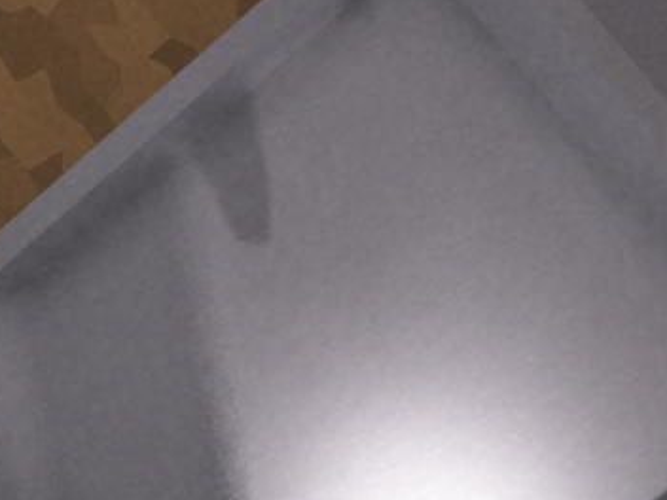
[INFO] the surface at (465, 194) depth from viewpoint: 25 cm
[INFO] depth of the surface at (645, 497): 26 cm
[INFO] the bin @ (342, 321) camera distance: 25 cm
[INFO] camera depth of the surface at (542, 387): 25 cm
[INFO] range the bin @ (342, 321) to the surface at (222, 446): 6 cm
[INFO] distance camera to the surface at (14, 207): 25 cm
[INFO] distance camera to the surface at (630, 160): 23 cm
